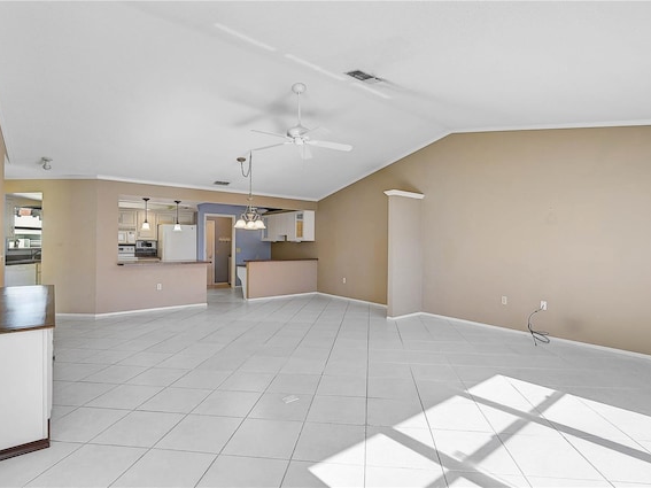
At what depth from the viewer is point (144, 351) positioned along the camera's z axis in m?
3.93

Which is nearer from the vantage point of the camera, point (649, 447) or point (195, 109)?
point (649, 447)

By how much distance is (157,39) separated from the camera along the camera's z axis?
111 inches

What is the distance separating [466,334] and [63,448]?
443 cm

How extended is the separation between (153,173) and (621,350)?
23.2 ft

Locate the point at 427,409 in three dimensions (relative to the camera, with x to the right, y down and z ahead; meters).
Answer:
(0.80, 1.28, 2.56)

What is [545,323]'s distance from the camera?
14.6 ft

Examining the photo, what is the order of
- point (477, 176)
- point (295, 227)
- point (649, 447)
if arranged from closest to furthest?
point (649, 447) < point (477, 176) < point (295, 227)

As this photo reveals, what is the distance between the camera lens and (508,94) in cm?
356

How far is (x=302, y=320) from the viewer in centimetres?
550

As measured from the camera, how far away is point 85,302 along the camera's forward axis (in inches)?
220

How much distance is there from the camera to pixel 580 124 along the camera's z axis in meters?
4.12

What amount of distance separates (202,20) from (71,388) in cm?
322

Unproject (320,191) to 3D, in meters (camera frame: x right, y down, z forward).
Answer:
(-0.09, -1.19, 7.56)

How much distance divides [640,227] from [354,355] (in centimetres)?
362

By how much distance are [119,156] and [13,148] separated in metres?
1.18

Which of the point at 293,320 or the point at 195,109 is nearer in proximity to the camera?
the point at 195,109

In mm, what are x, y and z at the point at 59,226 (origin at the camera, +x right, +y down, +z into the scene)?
(-4363, -282, 5659)

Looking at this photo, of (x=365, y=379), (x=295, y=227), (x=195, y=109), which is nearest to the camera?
(x=365, y=379)

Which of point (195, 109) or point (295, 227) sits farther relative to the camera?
point (295, 227)

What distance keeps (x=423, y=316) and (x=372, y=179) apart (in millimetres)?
2885

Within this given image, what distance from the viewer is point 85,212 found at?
5.61 meters

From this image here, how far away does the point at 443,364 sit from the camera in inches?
139
